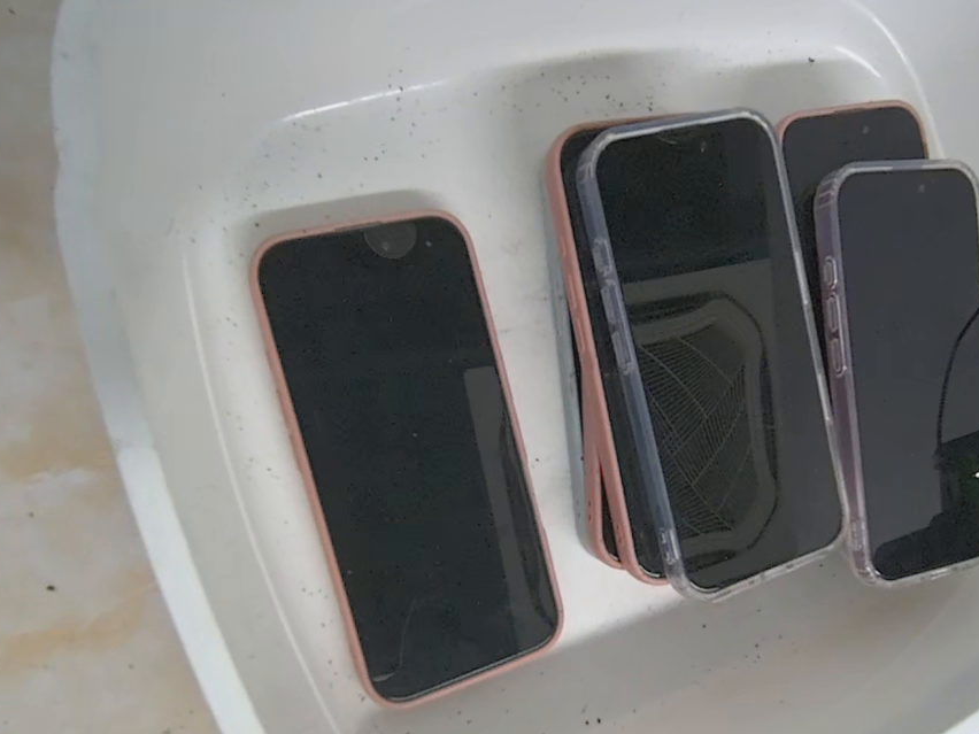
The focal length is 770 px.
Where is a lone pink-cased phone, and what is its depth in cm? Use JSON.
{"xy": [405, 455], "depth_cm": 25.5}
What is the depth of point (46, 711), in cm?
22.5
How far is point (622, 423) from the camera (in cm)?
25.7
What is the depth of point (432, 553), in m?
0.259
